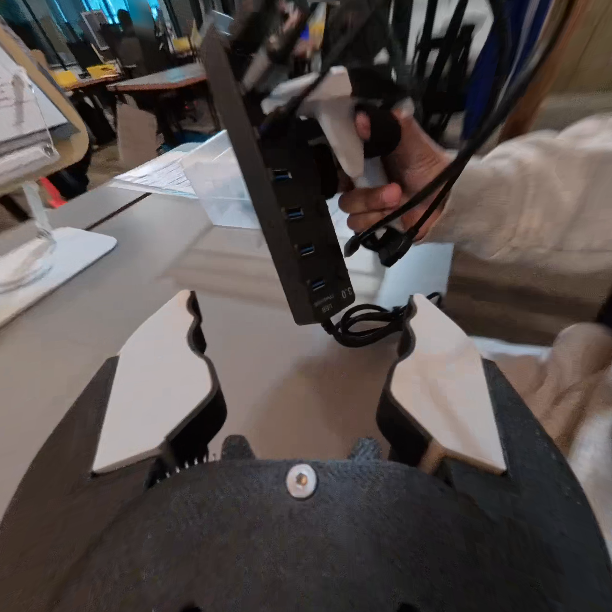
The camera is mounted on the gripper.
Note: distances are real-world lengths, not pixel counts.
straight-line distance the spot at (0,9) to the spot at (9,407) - 6863 mm
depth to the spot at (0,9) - 3663 mm
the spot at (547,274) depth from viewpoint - 1244 mm
